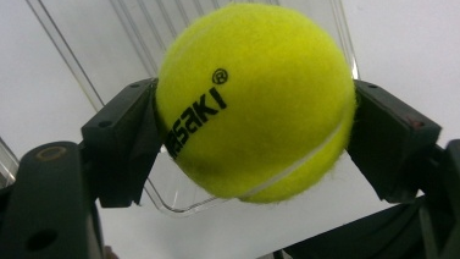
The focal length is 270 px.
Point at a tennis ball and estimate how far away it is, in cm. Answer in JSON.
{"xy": [255, 103], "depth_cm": 7.5}
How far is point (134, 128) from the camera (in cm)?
8.4
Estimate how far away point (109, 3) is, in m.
0.152
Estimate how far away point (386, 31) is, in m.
0.175
